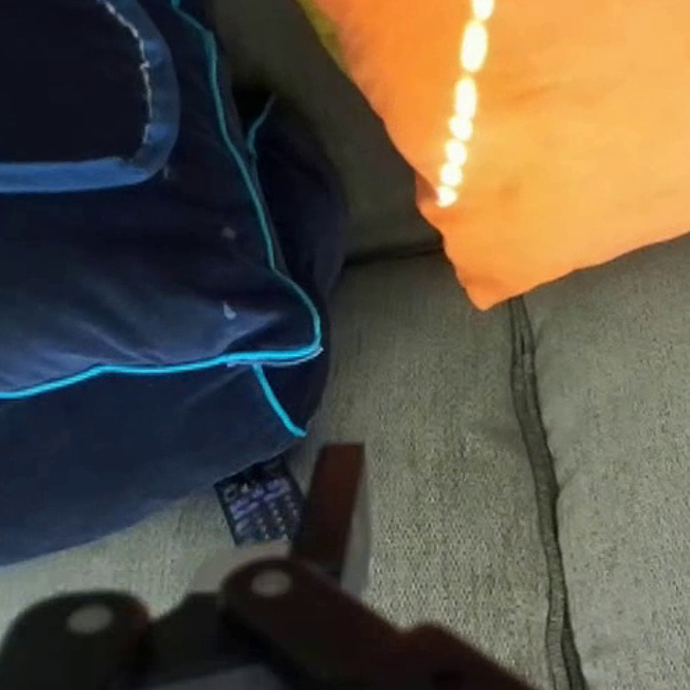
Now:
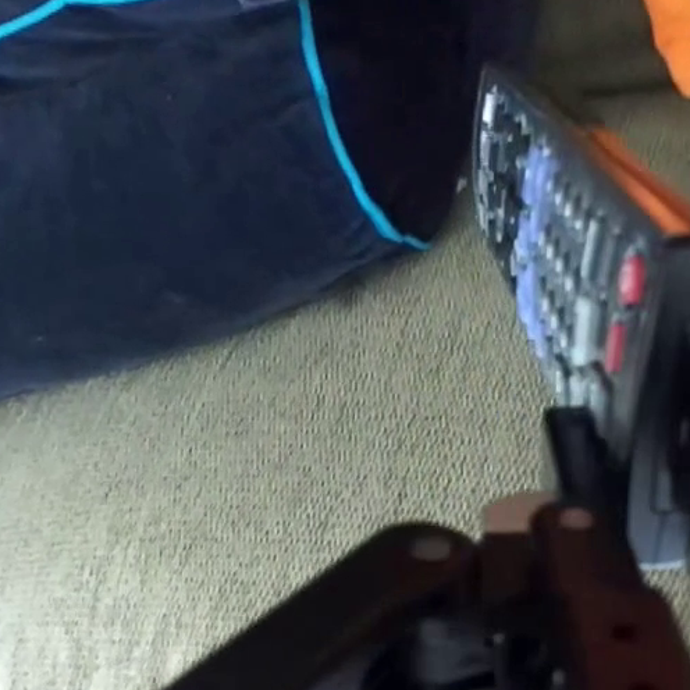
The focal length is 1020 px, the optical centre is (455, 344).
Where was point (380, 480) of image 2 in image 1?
hidden
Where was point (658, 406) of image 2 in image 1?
moved
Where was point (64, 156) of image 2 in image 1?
[67, 431]
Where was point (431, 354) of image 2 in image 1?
hidden
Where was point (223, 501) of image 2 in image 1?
hidden
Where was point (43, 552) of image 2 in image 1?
hidden
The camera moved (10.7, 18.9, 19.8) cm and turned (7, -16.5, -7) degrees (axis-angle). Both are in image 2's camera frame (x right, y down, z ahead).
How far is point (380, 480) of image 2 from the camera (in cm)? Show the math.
In image 1: hidden, so can't triangulate
Estimated depth ≈ 42.6 cm
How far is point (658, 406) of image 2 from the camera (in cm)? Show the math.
In image 1: it moved, so can't triangulate
Estimated depth ≈ 13.7 cm
